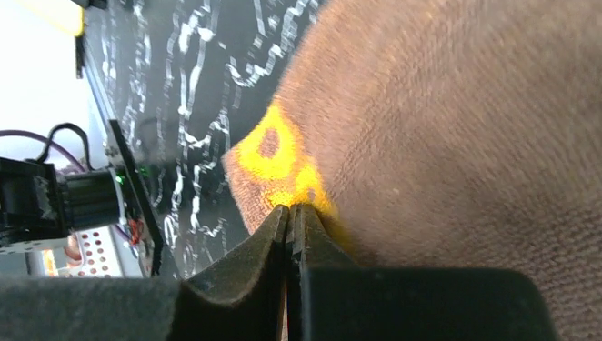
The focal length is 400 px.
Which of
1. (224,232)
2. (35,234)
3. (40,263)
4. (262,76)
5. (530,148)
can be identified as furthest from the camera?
(40,263)

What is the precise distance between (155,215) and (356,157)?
308 millimetres

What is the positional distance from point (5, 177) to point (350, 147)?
0.359 metres

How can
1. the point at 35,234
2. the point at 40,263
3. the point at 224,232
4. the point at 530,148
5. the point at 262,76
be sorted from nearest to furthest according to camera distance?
the point at 530,148, the point at 262,76, the point at 224,232, the point at 35,234, the point at 40,263

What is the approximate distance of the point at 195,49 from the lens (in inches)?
9.42

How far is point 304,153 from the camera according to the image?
5.90 inches

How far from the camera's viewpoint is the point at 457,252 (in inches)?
4.04

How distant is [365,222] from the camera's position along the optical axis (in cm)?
12.7

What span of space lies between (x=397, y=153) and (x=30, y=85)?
68.7 centimetres

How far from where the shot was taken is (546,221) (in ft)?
0.273

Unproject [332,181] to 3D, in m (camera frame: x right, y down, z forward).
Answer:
(0.011, 0.004, 0.138)

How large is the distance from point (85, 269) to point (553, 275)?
64.8cm

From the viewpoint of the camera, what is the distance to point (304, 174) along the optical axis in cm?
15.1

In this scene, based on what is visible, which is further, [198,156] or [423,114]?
[198,156]

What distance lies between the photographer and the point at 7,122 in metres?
0.641

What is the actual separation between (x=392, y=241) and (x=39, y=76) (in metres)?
0.678

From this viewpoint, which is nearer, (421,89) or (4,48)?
(421,89)

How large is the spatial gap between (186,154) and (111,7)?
0.238 m

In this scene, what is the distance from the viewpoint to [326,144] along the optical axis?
0.452 feet

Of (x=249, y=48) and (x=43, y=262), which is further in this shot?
(x=43, y=262)

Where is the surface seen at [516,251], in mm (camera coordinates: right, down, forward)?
(50, 19, 90)

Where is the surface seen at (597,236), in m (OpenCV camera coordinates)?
(0.059, 0.013, 0.076)

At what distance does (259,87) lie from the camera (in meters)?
0.183
